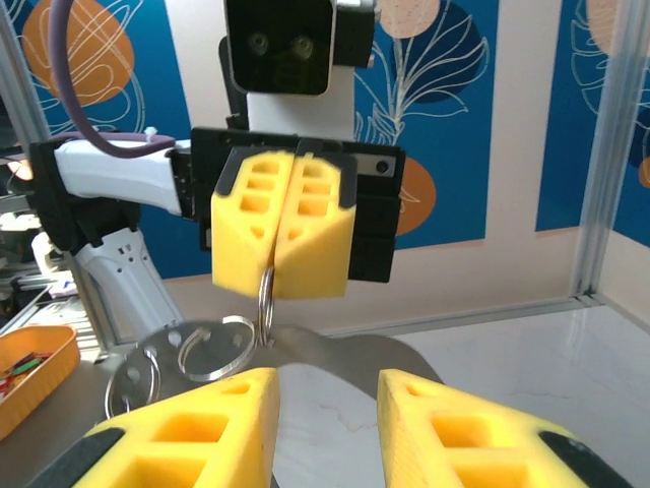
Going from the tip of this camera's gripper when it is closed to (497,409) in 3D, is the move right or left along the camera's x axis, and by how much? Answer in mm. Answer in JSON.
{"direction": "right", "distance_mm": 30}

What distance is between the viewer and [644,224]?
0.727 metres

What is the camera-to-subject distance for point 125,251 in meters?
0.455

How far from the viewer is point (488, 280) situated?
33.99 inches

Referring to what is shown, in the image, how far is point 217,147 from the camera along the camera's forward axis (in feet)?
0.595

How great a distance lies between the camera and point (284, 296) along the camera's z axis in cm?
12.3

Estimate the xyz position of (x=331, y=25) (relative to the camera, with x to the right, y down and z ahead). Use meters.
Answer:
(0.003, -0.084, 0.153)

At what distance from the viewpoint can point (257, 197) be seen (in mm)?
139

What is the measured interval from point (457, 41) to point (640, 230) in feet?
1.600

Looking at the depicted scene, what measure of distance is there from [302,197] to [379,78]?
614mm

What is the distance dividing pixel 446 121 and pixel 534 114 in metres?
0.169

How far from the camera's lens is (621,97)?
71.1 cm

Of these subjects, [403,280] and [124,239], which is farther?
[403,280]

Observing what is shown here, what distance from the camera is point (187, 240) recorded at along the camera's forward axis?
29.93 inches

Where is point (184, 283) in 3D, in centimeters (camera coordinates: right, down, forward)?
(-27.6, 7.8, 79.2)

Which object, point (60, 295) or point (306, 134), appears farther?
point (60, 295)

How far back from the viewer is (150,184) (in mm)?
339

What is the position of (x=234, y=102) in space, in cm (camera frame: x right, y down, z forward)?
(-5.9, -9.4, 26.5)

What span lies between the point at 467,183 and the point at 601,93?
286 millimetres

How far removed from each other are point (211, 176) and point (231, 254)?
0.071 m

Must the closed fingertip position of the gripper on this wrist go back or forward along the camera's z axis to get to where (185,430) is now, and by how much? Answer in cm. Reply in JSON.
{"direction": "back", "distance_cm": 2.2}

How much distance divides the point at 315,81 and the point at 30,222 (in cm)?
122.6

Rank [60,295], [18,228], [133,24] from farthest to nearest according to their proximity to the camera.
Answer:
[18,228], [60,295], [133,24]

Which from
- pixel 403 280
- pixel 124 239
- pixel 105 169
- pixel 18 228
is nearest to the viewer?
pixel 105 169

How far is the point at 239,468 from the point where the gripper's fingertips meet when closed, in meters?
0.039

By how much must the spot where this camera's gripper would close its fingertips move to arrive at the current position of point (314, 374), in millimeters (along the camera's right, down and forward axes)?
(-16, 190, 590)

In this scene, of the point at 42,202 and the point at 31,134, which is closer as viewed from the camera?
the point at 42,202
